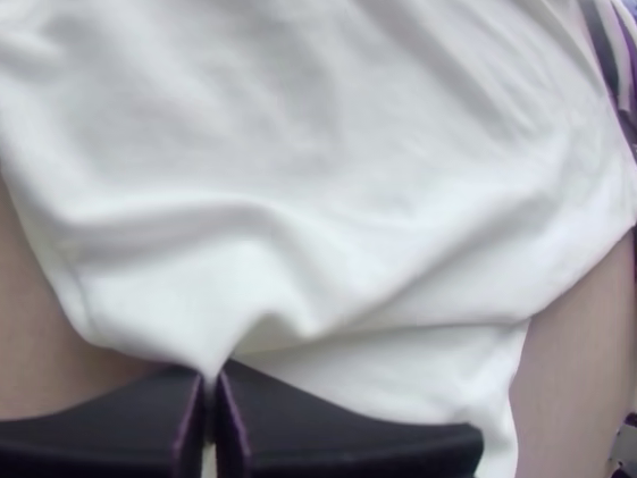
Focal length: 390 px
Is pixel (315, 303) nearer to the point the photo was taken from than pixel (318, 105)? Write 1 for yes and 0 for no.
1
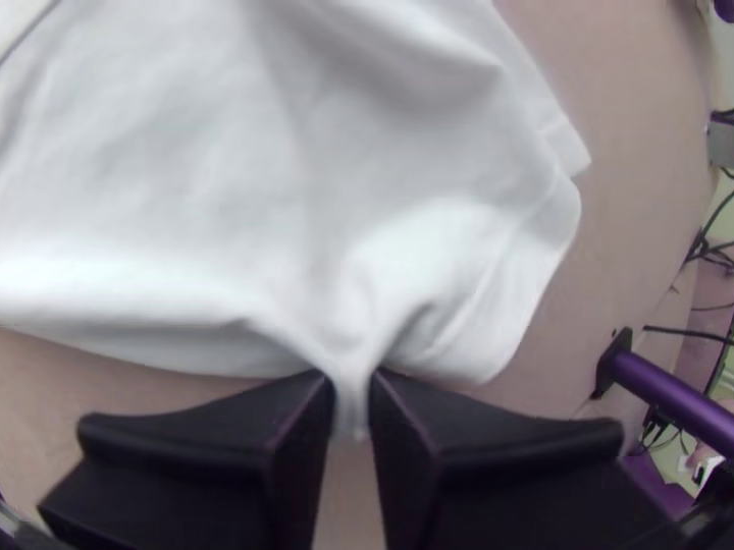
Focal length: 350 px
Is pixel (628, 159) nearer to the point the photo was taken from than pixel (420, 235)? Write 1 for yes and 0 for no.
0
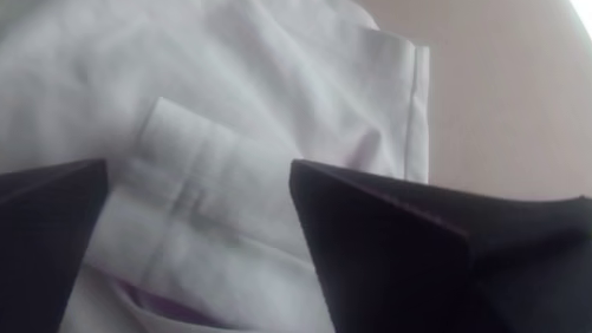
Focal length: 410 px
Is pixel (498, 97) nearer to the point the photo was taken from than pixel (189, 89)? Write 1 for yes and 0 for no.
0
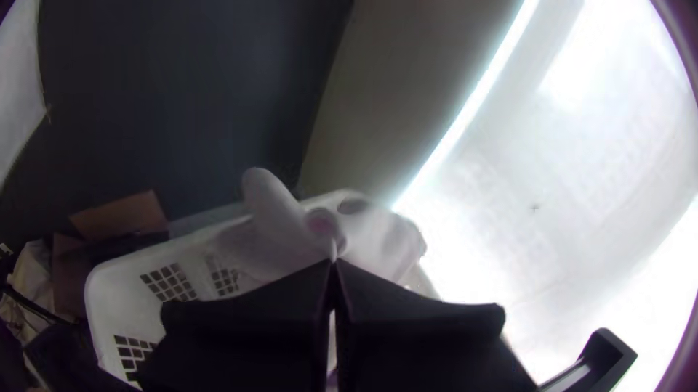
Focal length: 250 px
Is pixel (462, 258) nearer to the point the photo was taken from than pixel (260, 127)? Write 1 for yes and 0 for no.
1
